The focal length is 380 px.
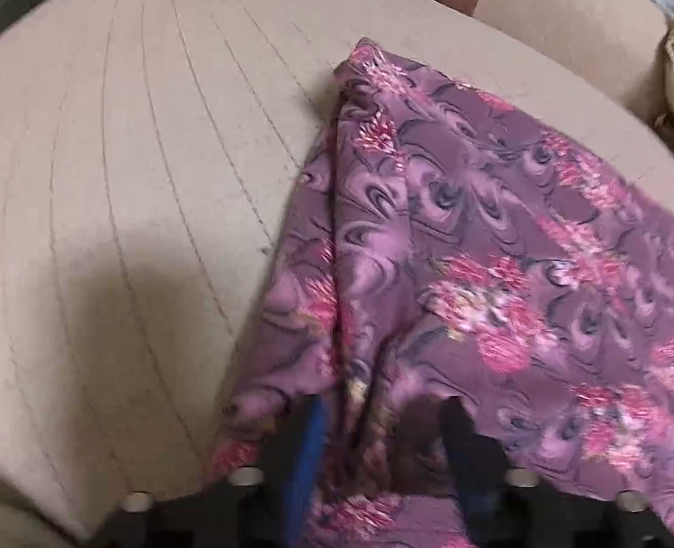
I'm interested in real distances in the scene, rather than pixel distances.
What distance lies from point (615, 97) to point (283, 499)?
731mm

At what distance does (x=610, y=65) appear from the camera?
1.437ft

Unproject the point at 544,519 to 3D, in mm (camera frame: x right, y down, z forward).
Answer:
(38, 46, 52)

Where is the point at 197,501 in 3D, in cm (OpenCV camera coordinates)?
(-3.2, 4.7, 6.7)

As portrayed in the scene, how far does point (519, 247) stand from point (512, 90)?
0.715 ft

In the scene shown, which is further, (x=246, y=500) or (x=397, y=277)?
(x=397, y=277)

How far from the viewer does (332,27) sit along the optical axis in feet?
0.906

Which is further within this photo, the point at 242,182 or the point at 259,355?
the point at 242,182

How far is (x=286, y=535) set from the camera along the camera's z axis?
2.37 inches

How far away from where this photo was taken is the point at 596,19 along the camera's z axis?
1.289 feet

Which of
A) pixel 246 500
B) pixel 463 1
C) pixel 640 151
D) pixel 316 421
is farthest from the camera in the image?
pixel 463 1

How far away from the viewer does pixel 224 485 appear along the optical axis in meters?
0.069

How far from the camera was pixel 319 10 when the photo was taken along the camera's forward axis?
29.3 centimetres

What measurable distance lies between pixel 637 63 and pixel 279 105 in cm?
62.9

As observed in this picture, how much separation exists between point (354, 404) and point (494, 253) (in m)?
0.105

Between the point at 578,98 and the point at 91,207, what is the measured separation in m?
0.496

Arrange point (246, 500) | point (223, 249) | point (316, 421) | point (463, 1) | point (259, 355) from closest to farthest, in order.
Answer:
point (246, 500), point (316, 421), point (259, 355), point (223, 249), point (463, 1)

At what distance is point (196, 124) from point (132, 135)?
0.120ft

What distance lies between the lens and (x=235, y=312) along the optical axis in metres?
0.142

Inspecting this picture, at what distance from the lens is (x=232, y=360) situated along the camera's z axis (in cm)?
13.2

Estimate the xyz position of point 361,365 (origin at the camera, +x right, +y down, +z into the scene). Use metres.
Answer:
(0.008, 0.030, 0.121)

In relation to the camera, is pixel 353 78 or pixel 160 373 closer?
pixel 160 373

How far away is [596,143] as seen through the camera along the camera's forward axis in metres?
0.310
